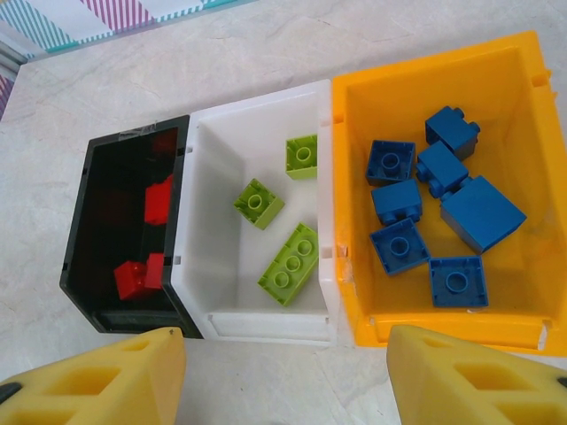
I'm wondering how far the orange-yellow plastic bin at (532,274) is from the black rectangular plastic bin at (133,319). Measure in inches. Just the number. 11.9
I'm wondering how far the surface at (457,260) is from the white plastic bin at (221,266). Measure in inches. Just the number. 7.0
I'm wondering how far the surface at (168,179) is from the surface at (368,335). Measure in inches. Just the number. 9.7
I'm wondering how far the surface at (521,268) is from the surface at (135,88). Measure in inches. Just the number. 18.3
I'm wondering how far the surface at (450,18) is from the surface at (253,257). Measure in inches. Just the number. 10.8
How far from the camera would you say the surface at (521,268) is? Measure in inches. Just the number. 9.1
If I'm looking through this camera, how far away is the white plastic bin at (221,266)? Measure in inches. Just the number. 11.5
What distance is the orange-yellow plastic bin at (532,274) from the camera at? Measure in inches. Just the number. 8.4
